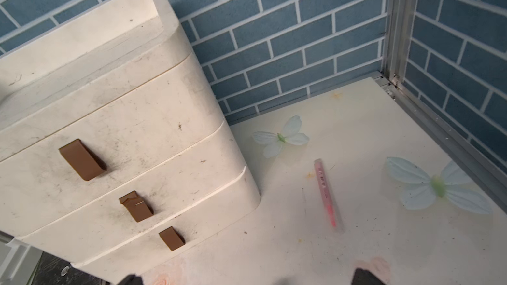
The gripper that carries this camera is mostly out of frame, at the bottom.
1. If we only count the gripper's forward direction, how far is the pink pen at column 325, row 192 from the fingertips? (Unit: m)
0.204
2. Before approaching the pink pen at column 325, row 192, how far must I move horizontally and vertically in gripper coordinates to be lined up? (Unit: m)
right 0.120; down 0.102
